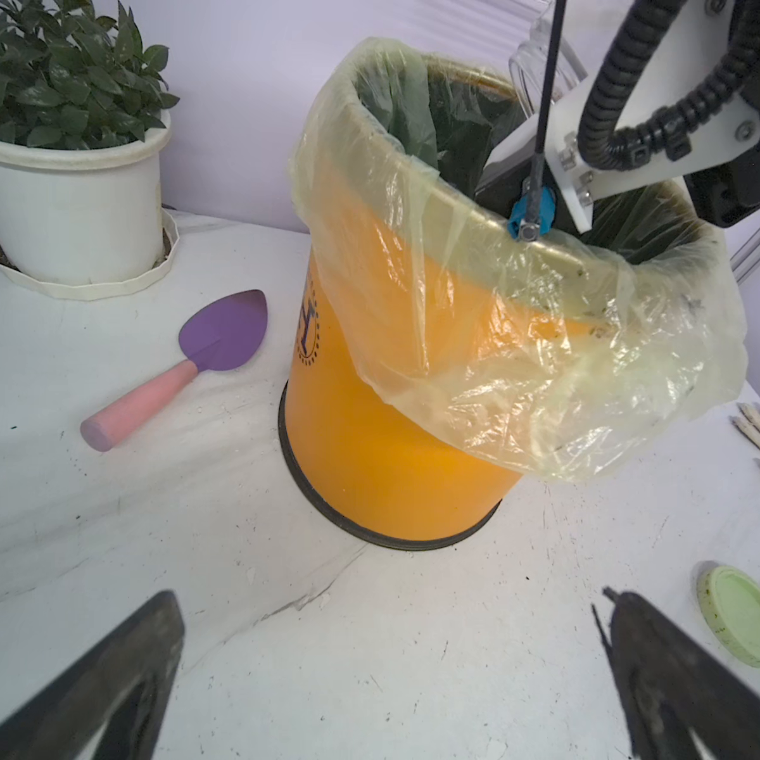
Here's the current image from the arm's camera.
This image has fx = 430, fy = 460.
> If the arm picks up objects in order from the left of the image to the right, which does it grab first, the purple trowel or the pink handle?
the pink handle
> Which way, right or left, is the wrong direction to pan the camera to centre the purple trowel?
right
